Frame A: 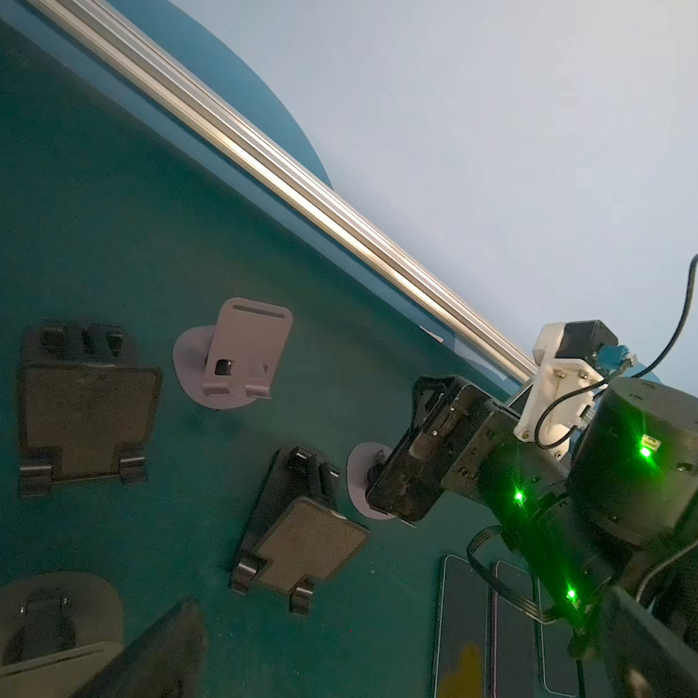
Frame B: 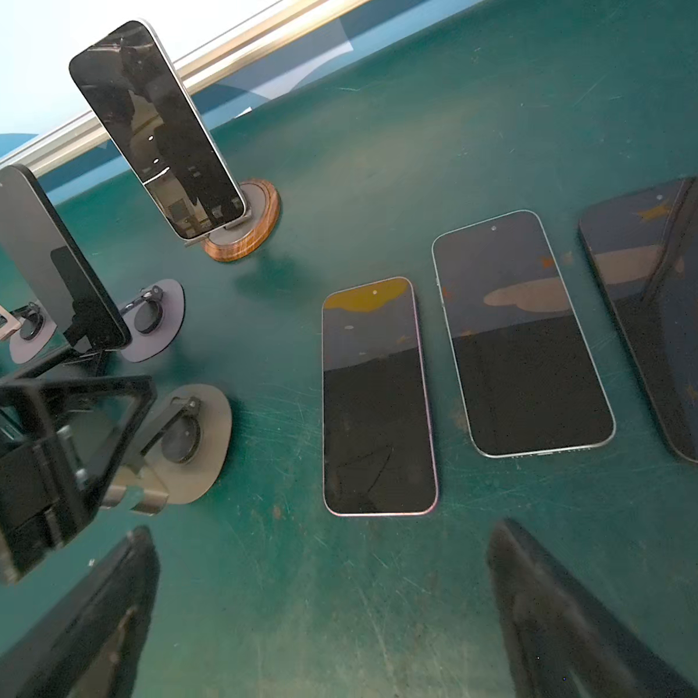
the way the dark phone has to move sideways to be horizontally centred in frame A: left.
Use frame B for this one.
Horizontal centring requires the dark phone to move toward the right.
